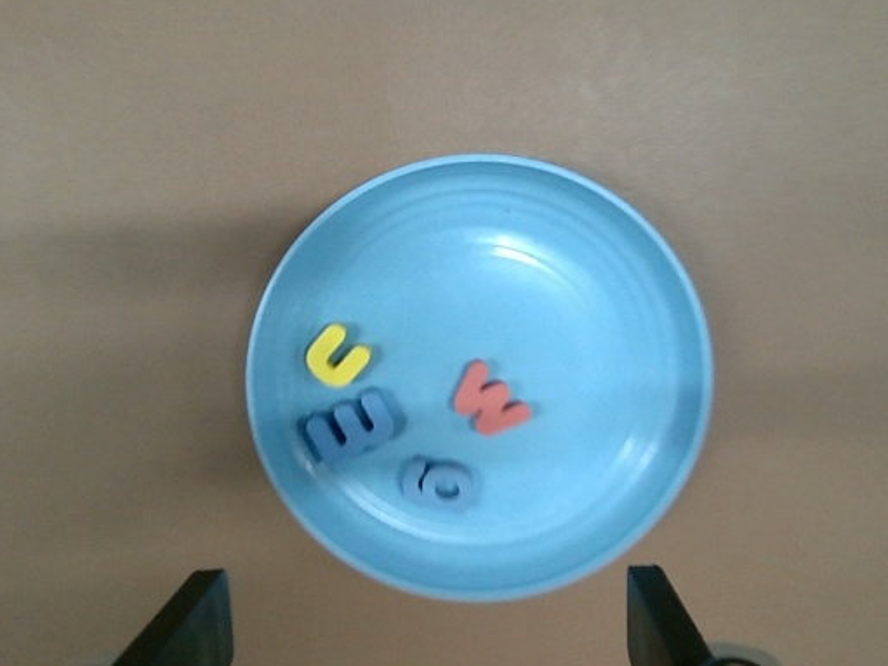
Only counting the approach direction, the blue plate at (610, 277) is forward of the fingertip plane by 13.5 cm.
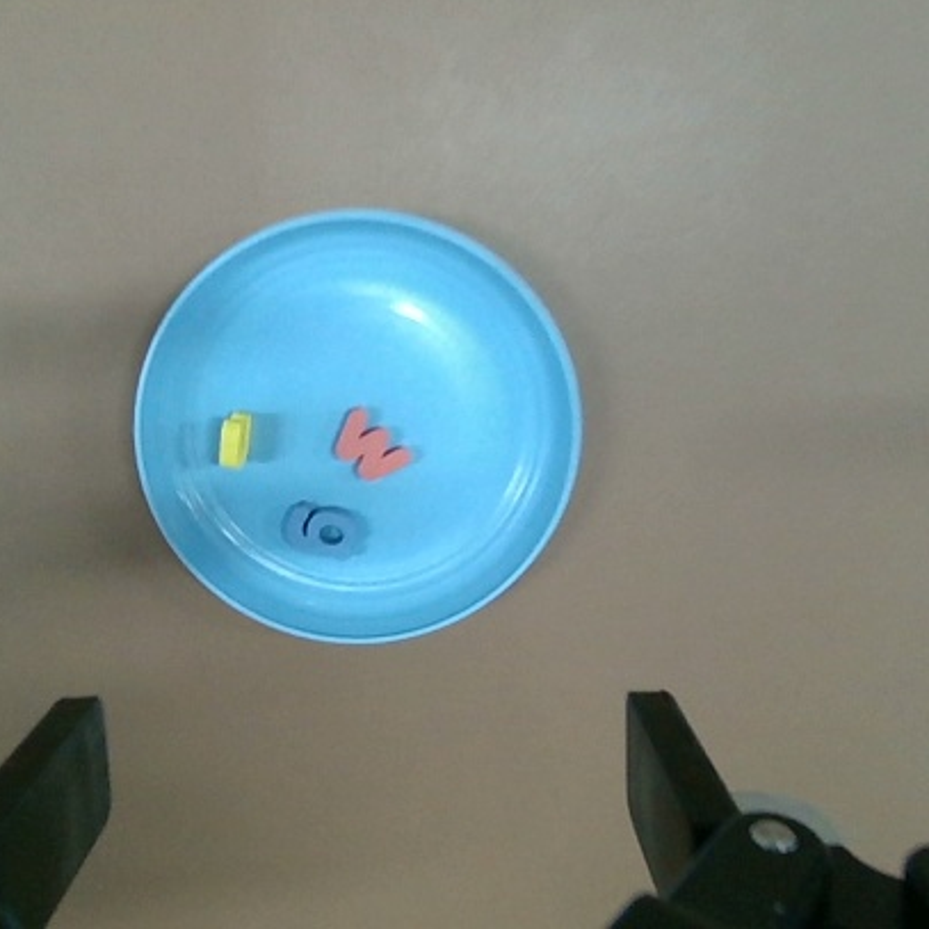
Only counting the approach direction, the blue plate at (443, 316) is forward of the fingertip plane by 24.7 cm.
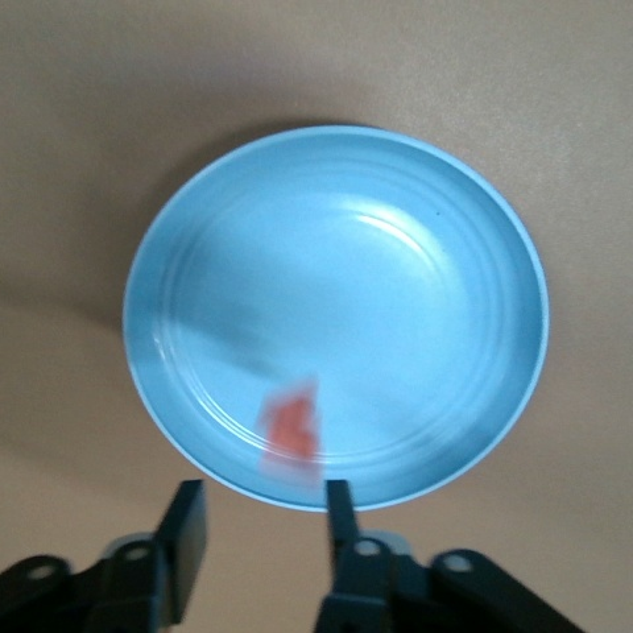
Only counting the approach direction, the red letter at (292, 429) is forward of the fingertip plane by 11.3 cm.
